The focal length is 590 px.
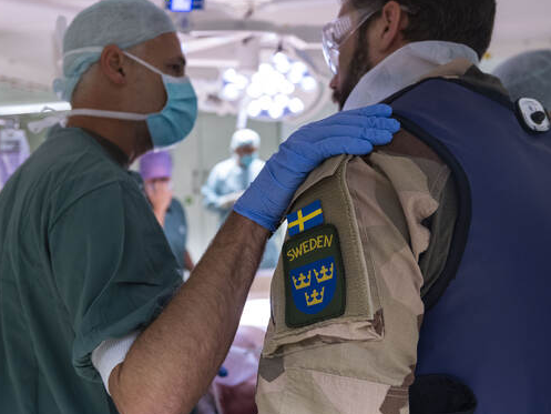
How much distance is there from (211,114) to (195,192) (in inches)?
33.7

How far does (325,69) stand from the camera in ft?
7.65

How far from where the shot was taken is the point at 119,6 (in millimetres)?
1321

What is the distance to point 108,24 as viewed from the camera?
130 cm

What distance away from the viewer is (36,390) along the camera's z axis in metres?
1.06

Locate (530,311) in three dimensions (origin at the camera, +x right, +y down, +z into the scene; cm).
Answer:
(33, 14, 82)

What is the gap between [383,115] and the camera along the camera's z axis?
0.85 meters

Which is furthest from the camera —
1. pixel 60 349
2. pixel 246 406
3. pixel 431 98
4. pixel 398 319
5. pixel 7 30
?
pixel 7 30

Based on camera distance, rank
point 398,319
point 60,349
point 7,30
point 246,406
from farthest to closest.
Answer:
point 7,30 > point 246,406 > point 60,349 > point 398,319

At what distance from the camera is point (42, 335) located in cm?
103

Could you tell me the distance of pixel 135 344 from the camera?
845 mm

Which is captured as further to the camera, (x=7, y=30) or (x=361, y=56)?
(x=7, y=30)

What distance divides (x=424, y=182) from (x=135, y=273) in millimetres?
464

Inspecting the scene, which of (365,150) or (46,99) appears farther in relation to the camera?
(46,99)

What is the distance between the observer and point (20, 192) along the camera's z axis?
109 centimetres

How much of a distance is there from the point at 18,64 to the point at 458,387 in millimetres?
4278

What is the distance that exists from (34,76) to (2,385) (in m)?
3.88

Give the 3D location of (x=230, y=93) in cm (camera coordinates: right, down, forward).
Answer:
(-20, -50, 261)

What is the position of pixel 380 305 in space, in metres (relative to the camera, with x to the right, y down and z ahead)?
(0.13, 0.12, 0.73)

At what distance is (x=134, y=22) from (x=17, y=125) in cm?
127

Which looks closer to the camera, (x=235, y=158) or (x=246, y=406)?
(x=246, y=406)

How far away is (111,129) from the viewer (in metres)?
1.29

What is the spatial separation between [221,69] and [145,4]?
128 cm
